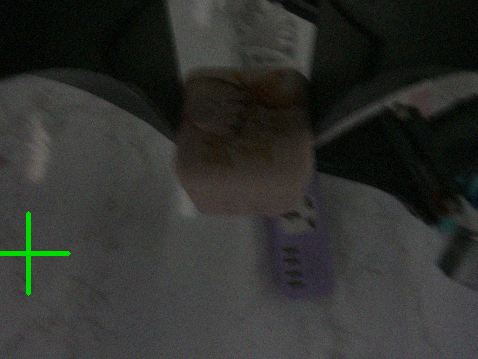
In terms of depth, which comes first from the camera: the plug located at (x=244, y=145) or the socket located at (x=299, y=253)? The plug.
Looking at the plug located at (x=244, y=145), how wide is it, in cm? Roughly 5.4 centimeters.
